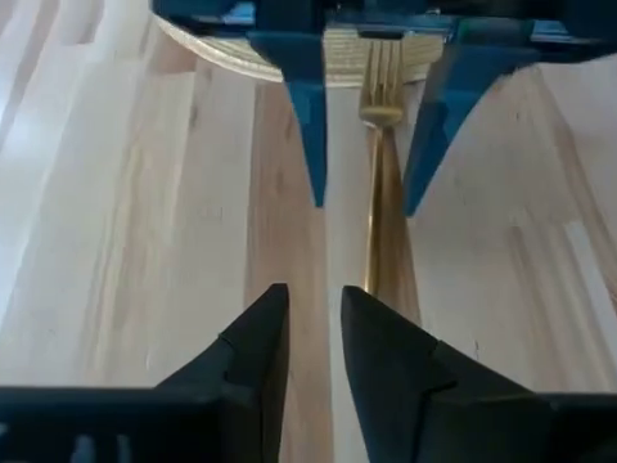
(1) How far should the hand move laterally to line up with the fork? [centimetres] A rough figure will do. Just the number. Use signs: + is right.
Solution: 5
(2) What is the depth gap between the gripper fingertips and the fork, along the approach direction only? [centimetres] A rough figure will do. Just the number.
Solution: 18
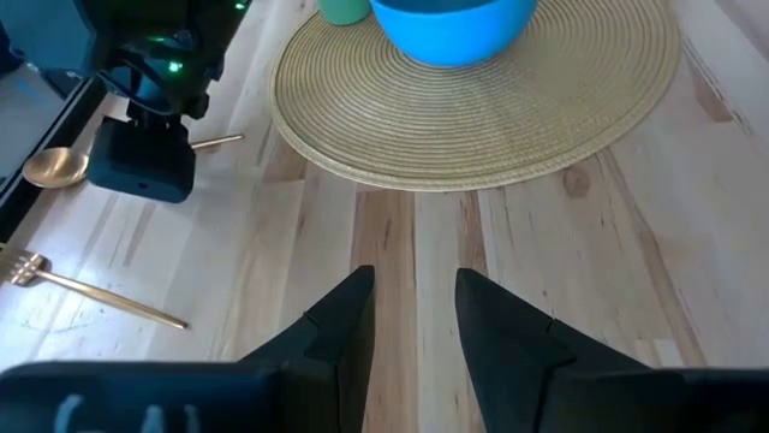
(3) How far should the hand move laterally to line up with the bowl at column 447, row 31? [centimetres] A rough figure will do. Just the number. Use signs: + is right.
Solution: 4
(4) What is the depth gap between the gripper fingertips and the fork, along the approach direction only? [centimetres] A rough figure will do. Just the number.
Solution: 19
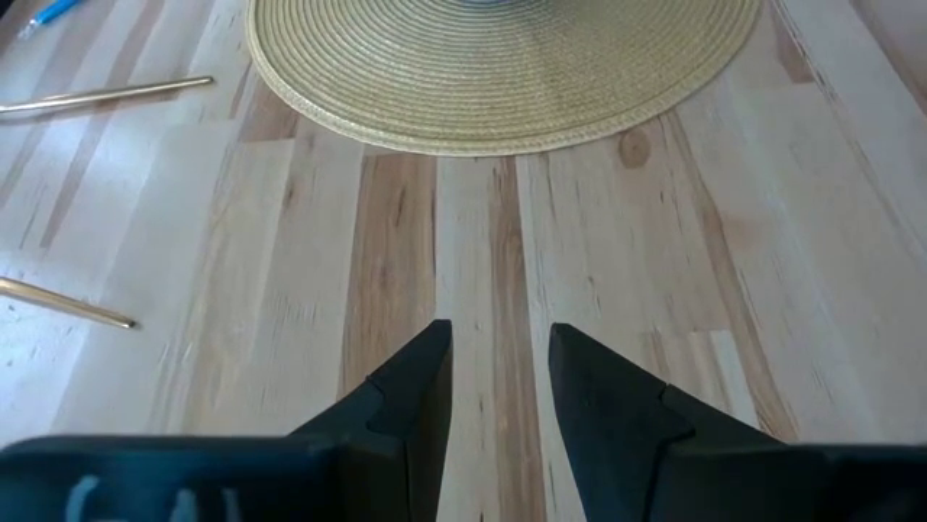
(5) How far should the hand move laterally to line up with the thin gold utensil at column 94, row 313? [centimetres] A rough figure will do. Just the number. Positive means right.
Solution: -20
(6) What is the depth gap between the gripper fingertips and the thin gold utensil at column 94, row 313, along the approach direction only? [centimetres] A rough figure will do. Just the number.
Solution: 12
